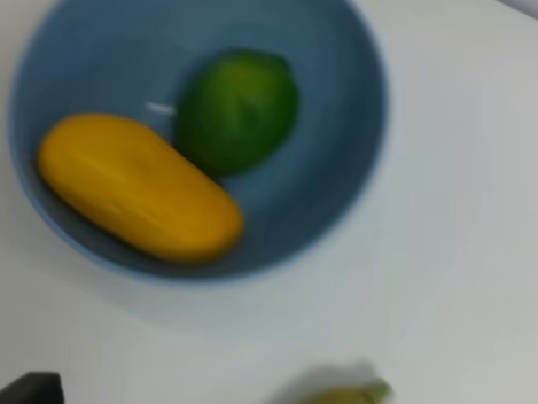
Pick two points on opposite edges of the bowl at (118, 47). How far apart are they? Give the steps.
Actual size ≈ 19.6 cm
Endpoints: (9, 125), (384, 125)
Size in pixels = 384 - 9 = 375 px
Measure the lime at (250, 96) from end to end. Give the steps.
Actual size ≈ 8.0 cm
Endpoints: (192, 161), (284, 60)
Size in pixels = sqrt((284 - 192)^2 + (161 - 60)^2) = 137 px
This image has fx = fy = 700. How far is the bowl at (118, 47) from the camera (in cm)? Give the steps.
Distance = focal length * actual size / size in pixels = 700 * 19.6 / 375 = 36.6 cm
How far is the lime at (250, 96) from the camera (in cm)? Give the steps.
Distance = focal length * actual size / size in pixels = 700 * 8.0 / 137 = 40.9 cm
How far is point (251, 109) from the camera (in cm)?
38.8
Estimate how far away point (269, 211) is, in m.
0.420
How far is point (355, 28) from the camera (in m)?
0.388
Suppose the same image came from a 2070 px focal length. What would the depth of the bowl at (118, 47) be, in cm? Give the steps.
Distance = focal length * actual size / size in pixels = 2070 * 19.6 / 375 = 108.2 cm
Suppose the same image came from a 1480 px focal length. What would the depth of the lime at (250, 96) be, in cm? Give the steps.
Distance = focal length * actual size / size in pixels = 1480 * 8.0 / 137 = 86.4 cm
